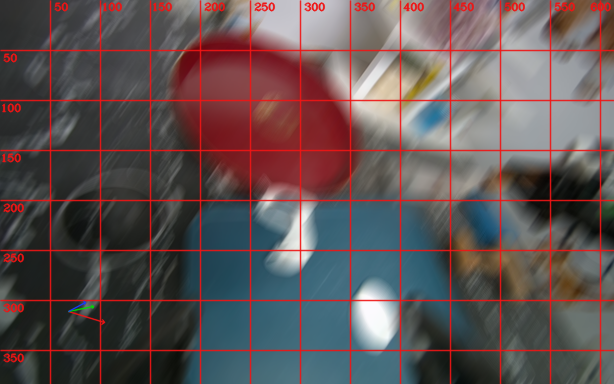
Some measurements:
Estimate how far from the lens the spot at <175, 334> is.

7.7 cm

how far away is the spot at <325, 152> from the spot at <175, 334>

32.7 cm

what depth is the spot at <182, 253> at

21.5 cm

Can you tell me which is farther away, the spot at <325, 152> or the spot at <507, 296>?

the spot at <507, 296>

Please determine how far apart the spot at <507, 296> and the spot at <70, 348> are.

65.3 cm

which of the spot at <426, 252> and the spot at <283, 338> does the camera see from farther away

the spot at <426, 252>

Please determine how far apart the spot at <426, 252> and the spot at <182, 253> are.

37.6 cm

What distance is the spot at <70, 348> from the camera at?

15.7 cm

